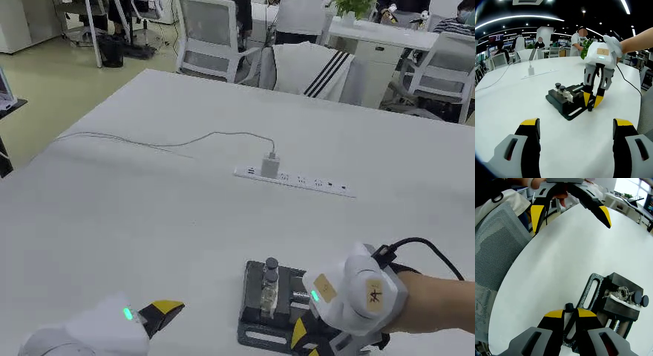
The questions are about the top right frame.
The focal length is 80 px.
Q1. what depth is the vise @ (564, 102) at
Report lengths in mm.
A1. 205mm

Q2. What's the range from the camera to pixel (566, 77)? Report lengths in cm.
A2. 46.8cm

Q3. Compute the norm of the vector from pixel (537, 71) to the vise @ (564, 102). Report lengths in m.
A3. 0.442m

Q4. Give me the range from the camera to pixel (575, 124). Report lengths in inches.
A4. 7.5in

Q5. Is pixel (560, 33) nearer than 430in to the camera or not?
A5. yes

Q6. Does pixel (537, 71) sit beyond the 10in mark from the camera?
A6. yes

